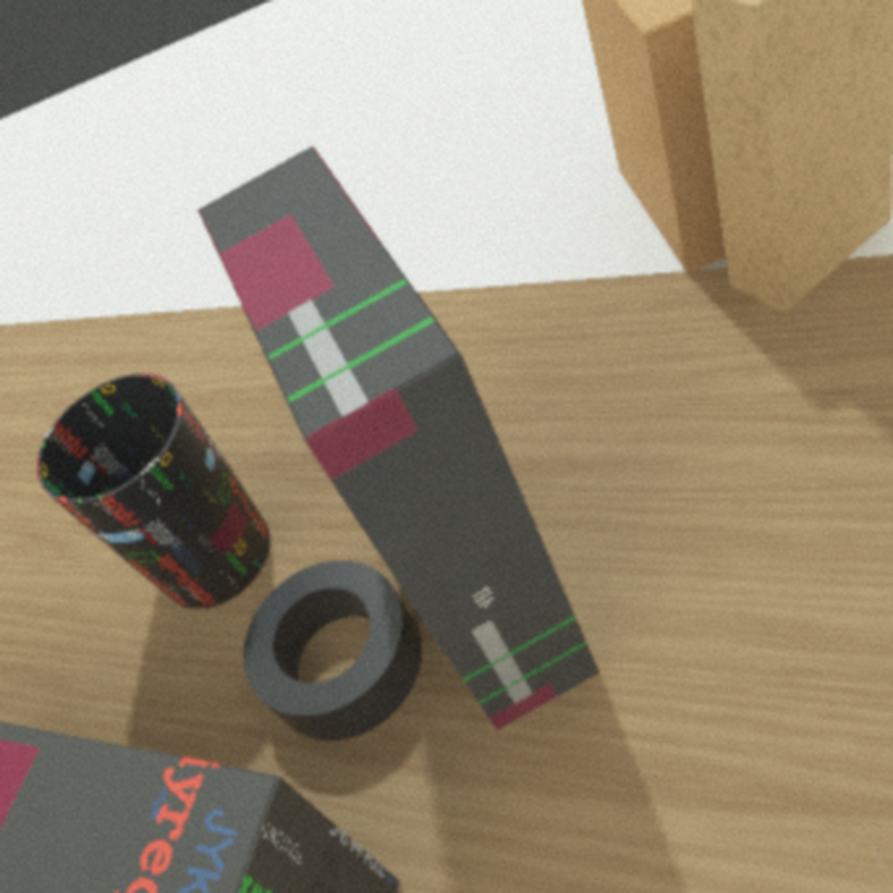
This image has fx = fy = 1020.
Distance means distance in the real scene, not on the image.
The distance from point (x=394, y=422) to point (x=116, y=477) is 18.4 centimeters.
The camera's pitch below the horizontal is 48°.
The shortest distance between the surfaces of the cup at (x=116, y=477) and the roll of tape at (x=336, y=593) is 2.4 centimeters.
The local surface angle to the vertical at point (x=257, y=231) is 90°.
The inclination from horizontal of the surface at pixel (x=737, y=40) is 90°.
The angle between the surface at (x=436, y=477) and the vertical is 0°.
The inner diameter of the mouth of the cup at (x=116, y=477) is 4.8 centimeters.
